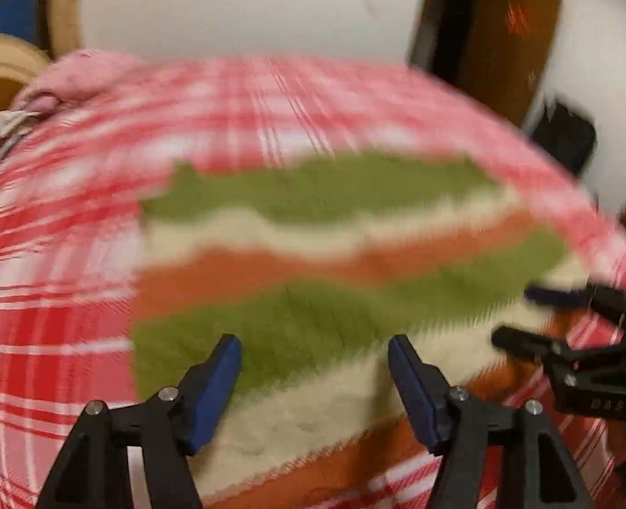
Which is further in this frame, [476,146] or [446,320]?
[476,146]

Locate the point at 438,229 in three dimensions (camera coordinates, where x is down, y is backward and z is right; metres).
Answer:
(-0.021, -0.204, 0.101)

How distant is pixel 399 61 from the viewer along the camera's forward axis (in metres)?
1.765

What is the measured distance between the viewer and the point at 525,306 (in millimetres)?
165

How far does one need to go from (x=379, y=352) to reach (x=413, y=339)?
2.2 centimetres

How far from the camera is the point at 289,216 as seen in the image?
0.213 metres

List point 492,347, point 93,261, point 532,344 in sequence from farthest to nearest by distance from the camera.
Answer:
point 93,261, point 492,347, point 532,344

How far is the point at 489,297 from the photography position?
0.537 feet

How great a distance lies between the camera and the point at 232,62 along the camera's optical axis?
31.27 inches

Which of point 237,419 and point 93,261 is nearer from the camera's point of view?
point 237,419

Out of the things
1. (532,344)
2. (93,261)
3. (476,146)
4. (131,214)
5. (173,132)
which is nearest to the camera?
(532,344)

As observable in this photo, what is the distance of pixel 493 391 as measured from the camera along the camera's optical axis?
127 mm

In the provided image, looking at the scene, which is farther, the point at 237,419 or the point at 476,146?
the point at 476,146

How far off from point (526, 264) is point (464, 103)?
87.8cm

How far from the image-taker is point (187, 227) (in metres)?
0.162

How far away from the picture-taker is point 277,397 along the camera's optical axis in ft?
0.368

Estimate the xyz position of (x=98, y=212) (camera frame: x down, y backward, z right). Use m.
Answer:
(-0.043, -0.202, -0.204)

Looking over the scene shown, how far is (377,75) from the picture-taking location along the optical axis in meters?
0.831

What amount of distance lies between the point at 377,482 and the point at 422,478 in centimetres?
2.6

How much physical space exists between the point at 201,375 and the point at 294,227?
0.431 feet

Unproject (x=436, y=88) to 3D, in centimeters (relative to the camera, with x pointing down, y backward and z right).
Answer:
(-66.2, -86.5, 48.4)

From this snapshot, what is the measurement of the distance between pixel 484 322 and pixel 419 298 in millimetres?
51

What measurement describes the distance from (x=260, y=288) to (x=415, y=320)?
3.45 inches
